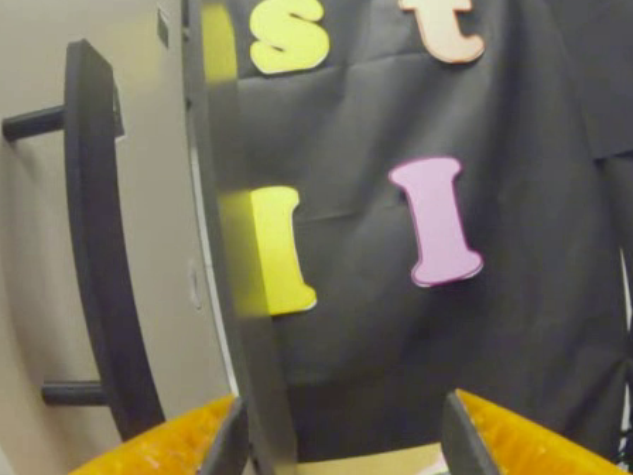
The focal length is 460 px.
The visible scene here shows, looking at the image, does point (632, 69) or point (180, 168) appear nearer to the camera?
point (180, 168)

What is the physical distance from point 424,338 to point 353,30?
83.1 cm

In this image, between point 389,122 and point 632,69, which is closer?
point 632,69

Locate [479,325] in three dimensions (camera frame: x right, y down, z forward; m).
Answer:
(0.353, 0.221, 0.924)

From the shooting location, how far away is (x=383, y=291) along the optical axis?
927mm

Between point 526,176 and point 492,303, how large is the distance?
1.079 ft

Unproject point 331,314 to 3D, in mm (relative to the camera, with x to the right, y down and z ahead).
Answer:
(30, 182, 926)

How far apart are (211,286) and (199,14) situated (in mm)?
341

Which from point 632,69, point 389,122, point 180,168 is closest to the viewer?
point 180,168

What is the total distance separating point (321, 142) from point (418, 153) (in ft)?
0.710

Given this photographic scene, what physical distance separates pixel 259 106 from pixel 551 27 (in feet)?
2.466

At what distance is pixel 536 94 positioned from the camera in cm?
91.3

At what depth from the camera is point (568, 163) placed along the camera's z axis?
89.0 cm

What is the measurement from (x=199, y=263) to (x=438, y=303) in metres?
0.625

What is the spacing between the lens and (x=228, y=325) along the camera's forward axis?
1.453 ft

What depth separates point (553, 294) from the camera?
90.0cm

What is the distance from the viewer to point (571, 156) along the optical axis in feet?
2.912

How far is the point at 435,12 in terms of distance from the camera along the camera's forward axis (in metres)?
0.969

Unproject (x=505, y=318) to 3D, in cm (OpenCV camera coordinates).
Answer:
(41.1, 20.5, 91.9)

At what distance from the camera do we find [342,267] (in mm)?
939

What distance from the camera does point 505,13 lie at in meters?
0.926

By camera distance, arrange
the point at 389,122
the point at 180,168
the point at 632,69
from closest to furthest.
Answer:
the point at 180,168 → the point at 632,69 → the point at 389,122
